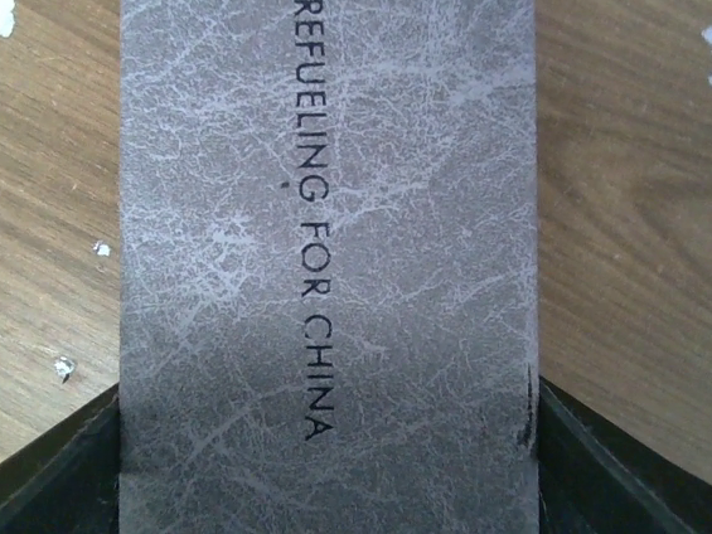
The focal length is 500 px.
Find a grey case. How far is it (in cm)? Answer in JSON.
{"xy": [328, 363], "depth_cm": 7.3}
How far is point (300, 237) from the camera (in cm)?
7.3
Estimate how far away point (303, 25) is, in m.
0.074
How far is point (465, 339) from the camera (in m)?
0.072
